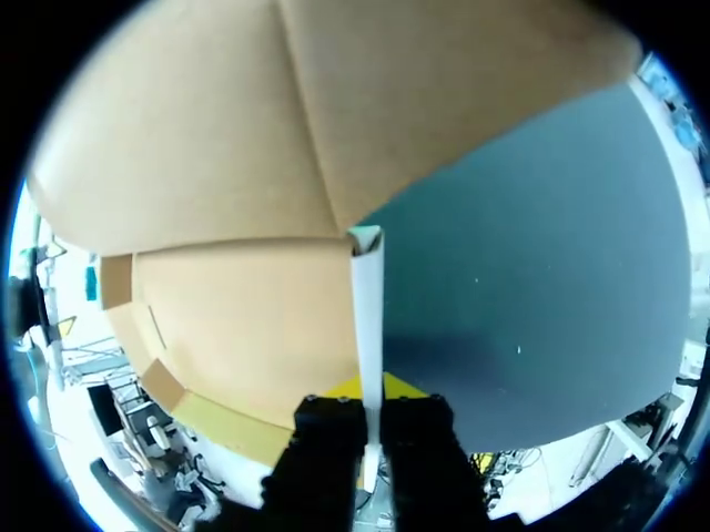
<question>what is distance of the point at (249,261) to the camera</question>
<answer>10.1 centimetres from the camera.</answer>
<question>How far would I have to move to get from the point at (282,268) to the point at (424,228) in a straight line?</question>
<answer>Best guess: 10.6 centimetres.</answer>
<question>At what distance from the camera does the point at (424,228) appear?</question>
<answer>That's 16.3 centimetres.</answer>
<question>Which is farther out, the point at (219,385) or the point at (282,268)?</question>
<answer>It's the point at (219,385).</answer>
<question>Find the real distance, not the image one, between the point at (428,362) and the point at (217,378).</question>
<answer>That's roughly 16.1 centimetres.</answer>
<question>depth of the point at (217,378)</question>
<answer>It's about 13.8 centimetres away.</answer>
